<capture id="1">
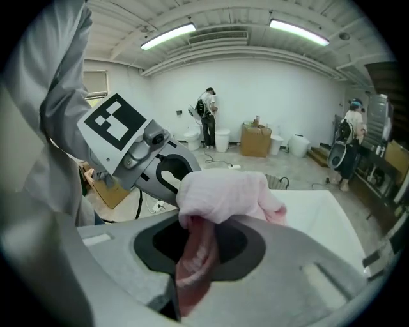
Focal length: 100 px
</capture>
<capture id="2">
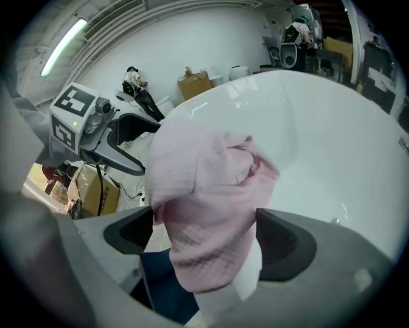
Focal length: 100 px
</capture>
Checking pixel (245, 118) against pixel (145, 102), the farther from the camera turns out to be pixel (145, 102).
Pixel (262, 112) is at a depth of 1.3 feet.
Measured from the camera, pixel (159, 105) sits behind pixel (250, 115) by 4.6 feet.
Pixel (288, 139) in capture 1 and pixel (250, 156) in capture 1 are 4.9 feet apart.
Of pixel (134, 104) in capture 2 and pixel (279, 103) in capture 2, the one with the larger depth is pixel (134, 104) in capture 2.
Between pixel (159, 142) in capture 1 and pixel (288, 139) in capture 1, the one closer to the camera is pixel (159, 142) in capture 1.
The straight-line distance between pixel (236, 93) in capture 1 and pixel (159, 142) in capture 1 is 9.6 feet.
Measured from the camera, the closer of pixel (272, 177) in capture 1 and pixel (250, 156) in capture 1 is pixel (272, 177) in capture 1.
